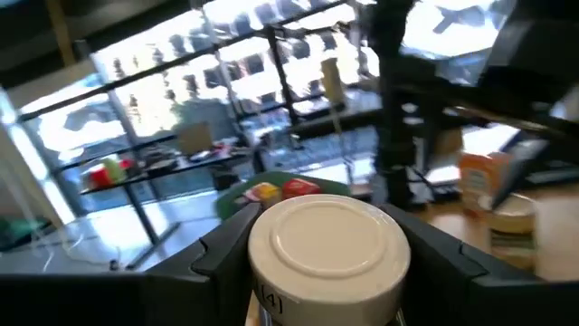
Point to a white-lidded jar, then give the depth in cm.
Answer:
(329, 249), 7.9 cm

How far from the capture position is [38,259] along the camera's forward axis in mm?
3340

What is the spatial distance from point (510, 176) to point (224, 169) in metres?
3.141

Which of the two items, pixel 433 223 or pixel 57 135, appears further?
pixel 57 135

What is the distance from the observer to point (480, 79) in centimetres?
25.2

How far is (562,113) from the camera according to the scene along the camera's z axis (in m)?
0.239

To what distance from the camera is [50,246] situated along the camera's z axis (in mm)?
3618

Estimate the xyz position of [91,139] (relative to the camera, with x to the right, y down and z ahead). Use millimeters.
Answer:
(-2655, -356, 3843)

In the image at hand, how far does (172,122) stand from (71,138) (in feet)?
4.777

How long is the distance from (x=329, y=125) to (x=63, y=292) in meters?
1.105

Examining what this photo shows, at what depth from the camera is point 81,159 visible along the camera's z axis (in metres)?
3.949

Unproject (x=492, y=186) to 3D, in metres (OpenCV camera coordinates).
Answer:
(0.345, 0.036, 0.499)

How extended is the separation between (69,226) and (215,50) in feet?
11.007

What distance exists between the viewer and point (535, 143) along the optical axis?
0.812 ft

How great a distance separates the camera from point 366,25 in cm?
48.7

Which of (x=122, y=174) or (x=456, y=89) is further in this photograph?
(x=122, y=174)

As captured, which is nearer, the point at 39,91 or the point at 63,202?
the point at 39,91

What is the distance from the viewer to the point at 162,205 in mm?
4064
